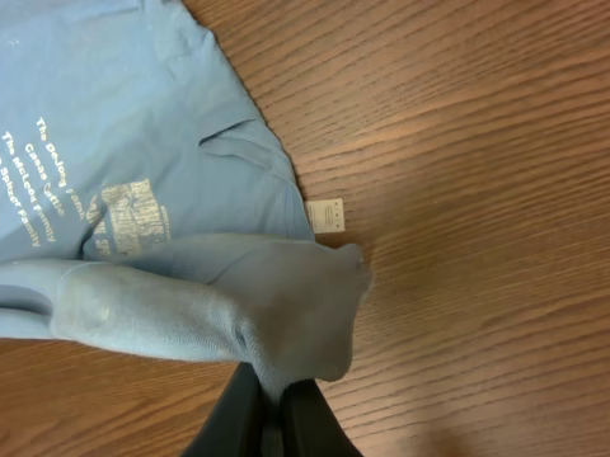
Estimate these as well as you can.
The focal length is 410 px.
**I'd like the distance from the camera to the spot at pixel (x=507, y=191). Tell me briefly.**
Roughly 30.8 cm from the viewpoint.

**I'd like the distance from the camera to the spot at pixel (x=54, y=227). Tell me briefly.**
Roughly 37.0 cm from the viewpoint.

**I'd like the distance from the camera to the spot at pixel (x=103, y=208). Tell me briefly.**
Roughly 36.0 cm from the viewpoint.

**I'd like the distance from the camera to the spot at pixel (x=406, y=298). Tell me briefly.**
Roughly 33.0 cm from the viewpoint.

**I'd like the distance from the camera to the spot at pixel (x=20, y=56). Tell me briefly.**
Roughly 35.2 cm from the viewpoint.

**I'd like the distance from the camera to the spot at pixel (x=423, y=361). Tell me briefly.**
Roughly 33.4 cm from the viewpoint.

